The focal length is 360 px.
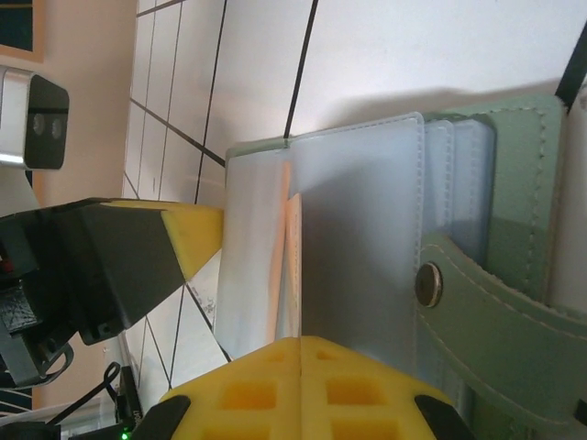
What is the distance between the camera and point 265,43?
17.3cm

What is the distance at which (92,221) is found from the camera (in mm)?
157

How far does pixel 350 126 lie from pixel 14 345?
0.500 feet

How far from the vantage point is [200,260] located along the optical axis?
7.21 inches

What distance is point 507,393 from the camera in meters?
0.067

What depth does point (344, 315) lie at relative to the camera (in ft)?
0.369

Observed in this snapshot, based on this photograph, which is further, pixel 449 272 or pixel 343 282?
pixel 343 282

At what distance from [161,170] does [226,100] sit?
0.150m

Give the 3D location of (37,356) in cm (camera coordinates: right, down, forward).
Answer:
(-10.4, 5.4, 14.6)

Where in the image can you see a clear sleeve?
[358, 230]

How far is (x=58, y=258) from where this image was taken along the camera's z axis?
0.526 ft

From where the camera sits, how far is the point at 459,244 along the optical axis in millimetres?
83

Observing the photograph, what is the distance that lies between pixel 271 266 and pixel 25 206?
137mm

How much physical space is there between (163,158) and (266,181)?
202 millimetres

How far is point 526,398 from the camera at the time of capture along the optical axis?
0.065 meters

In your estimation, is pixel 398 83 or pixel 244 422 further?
pixel 398 83

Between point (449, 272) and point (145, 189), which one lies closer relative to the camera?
point (449, 272)

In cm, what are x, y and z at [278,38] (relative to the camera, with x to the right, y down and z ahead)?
(-0.7, -8.4, 16.3)
